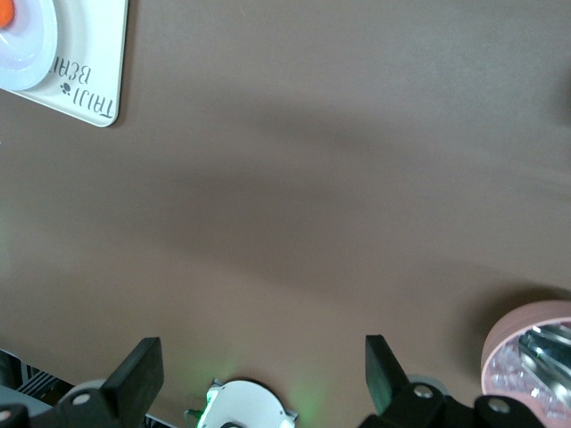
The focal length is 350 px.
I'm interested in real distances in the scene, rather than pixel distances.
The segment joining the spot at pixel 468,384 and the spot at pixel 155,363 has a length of 0.565m.
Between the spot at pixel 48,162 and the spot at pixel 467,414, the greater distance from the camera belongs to the spot at pixel 48,162.
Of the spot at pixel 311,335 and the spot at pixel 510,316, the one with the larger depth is the spot at pixel 311,335.
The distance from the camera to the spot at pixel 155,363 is 0.142m.
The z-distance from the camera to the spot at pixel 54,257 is 0.712m.
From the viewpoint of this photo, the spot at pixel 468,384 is 0.542m away.
